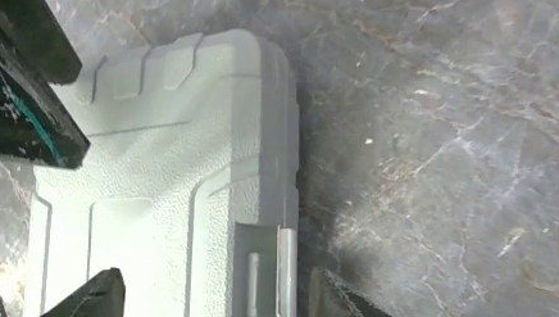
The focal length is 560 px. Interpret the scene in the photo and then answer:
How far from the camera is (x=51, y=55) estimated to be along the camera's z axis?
22.1 centimetres

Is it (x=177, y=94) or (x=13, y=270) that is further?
(x=13, y=270)

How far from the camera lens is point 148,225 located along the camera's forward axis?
0.688 feet

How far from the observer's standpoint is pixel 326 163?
238 mm

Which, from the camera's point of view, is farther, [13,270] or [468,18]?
[13,270]

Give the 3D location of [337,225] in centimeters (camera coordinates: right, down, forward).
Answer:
(2.3, 2.8, 23.0)

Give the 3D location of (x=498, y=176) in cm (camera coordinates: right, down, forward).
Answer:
(7.9, 0.7, 21.0)

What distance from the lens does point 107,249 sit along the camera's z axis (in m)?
0.216

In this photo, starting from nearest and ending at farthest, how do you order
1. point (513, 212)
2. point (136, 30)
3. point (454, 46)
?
point (513, 212) → point (454, 46) → point (136, 30)

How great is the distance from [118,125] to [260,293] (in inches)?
3.60

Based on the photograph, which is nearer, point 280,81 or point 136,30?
point 280,81

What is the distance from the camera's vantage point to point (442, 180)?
217 mm

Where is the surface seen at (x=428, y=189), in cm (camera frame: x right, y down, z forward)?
(5.6, 1.2, 21.8)

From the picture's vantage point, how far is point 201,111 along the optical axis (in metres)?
0.210

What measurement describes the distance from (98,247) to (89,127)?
5.2 cm

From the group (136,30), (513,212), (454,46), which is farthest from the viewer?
(136,30)

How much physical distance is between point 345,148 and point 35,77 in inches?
4.90

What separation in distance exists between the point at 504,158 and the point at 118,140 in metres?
0.148

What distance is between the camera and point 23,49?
215 mm

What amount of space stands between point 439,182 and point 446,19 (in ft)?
0.213

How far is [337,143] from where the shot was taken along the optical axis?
238 millimetres

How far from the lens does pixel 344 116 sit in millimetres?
239
